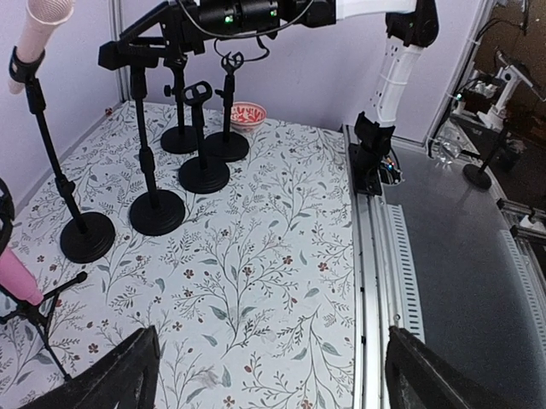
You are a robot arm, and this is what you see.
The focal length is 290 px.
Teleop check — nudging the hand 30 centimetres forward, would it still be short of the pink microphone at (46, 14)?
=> nope
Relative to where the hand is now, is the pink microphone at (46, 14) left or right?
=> left
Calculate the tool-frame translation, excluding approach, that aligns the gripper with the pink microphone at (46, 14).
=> left by 19.9 centimetres, up by 16.4 centimetres
